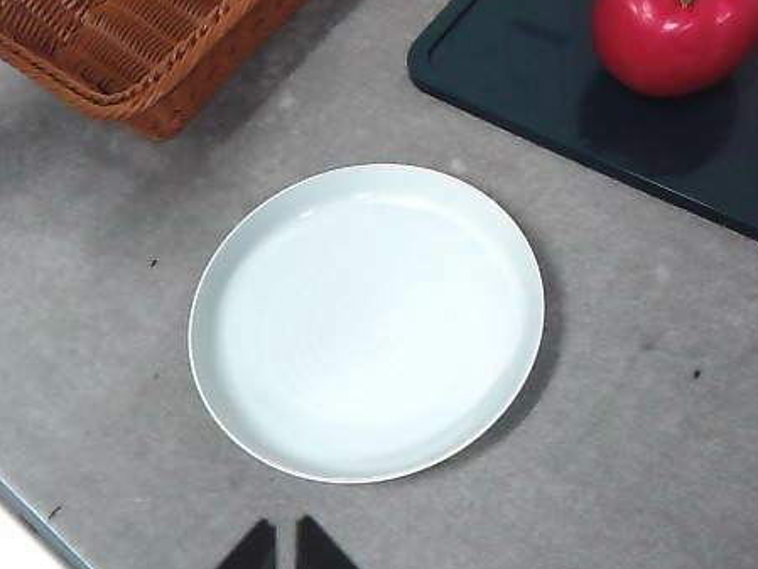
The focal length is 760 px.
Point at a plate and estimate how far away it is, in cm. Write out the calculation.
Pixel: (368, 319)
Endpoints: (205, 404), (527, 243)
Size in the image = sqrt((527 - 205)^2 + (404 - 243)^2) = 360 px
True size ≈ 18.5 cm
Depth = focal length * true size / size in the image = 760 * 18.5 / 360 = 39.1 cm
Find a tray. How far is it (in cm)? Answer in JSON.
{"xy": [539, 76], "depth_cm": 44.3}
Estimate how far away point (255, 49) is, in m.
0.518
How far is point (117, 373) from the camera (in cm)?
44.0
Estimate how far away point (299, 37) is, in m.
0.512
